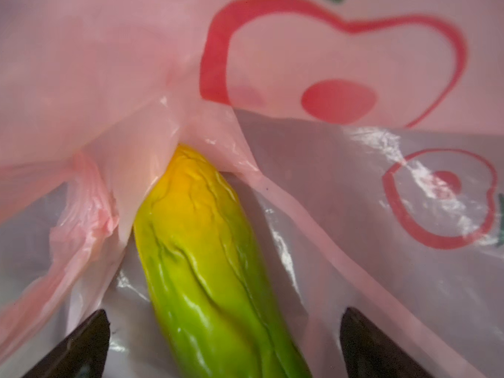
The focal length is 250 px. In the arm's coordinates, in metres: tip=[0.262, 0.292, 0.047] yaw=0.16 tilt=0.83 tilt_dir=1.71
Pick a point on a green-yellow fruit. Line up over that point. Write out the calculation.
Green-yellow fruit: at (207, 260)
Going straight down, the gripper lands at: (218, 326)
Gap right in the picture ~ -0.004 m
Gap up in the picture ~ 0.022 m
Picture right, in the arm's axes = (cos(yaw), sin(yaw)) = (cos(0.16), sin(0.16)) = (0.987, 0.159)
Picture up, in the arm's axes = (-sin(yaw), cos(yaw)) = (-0.159, 0.987)
Move = gap right * picture right + gap up * picture up = -0.004 * (0.987, 0.159) + 0.022 * (-0.159, 0.987) = (-0.007, 0.021) m
New position = tip + move = (0.262, 0.292) + (-0.007, 0.021) = (0.255, 0.313) m
Length of the move = sqrt((-0.007)**2 + 0.021**2) = 0.022 m
Lined up before the move (within 0.02 m)? 0.022 >= 0.02, so no
